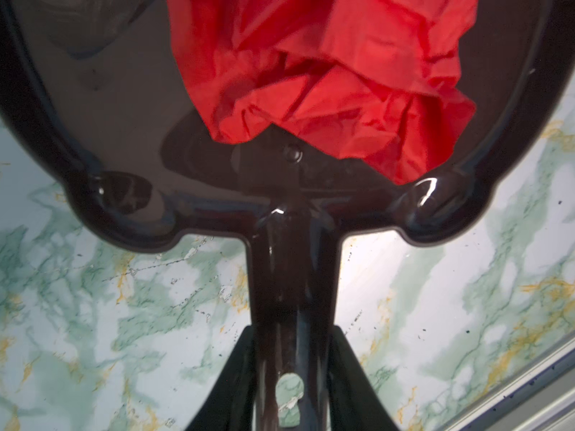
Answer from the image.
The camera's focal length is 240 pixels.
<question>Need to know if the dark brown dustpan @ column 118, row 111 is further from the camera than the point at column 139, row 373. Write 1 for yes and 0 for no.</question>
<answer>0</answer>
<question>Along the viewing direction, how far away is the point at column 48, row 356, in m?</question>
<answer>Looks like 0.190 m.</answer>
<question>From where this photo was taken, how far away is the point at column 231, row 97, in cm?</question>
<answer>6.2 cm, roughly.</answer>
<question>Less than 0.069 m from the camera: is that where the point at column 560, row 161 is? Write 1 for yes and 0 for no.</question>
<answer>0</answer>
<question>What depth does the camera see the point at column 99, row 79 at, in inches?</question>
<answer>2.7 in or so.</answer>
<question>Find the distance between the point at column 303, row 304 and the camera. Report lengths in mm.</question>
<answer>Close to 80 mm.</answer>
